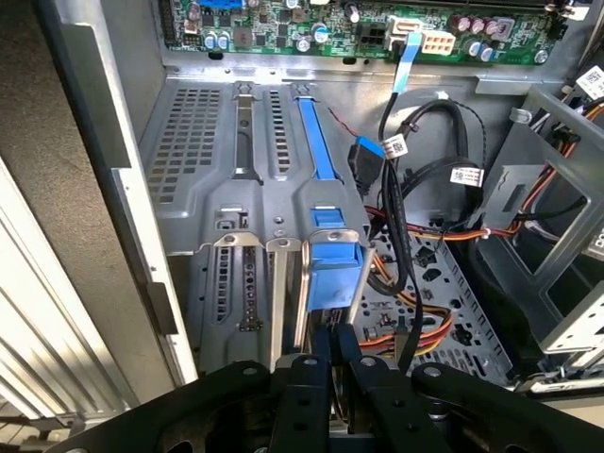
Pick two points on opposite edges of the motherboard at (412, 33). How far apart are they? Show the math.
True span ≈ 24.2 cm
Edge pixels: (162, 26), (561, 38)
Apparent span = √((561 - 162)² + (38 - 26)²) = 399 px
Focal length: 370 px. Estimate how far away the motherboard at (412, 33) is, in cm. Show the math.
Depth = focal length × true span / apparent span = 370 × 24.2 / 399 = 22.4 cm
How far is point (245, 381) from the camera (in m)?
0.101
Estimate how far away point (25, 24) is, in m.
0.065
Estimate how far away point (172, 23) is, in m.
0.203
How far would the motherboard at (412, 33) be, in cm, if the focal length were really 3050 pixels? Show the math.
Depth = focal length × true span / apparent span = 3050 × 24.2 / 399 = 185.0 cm
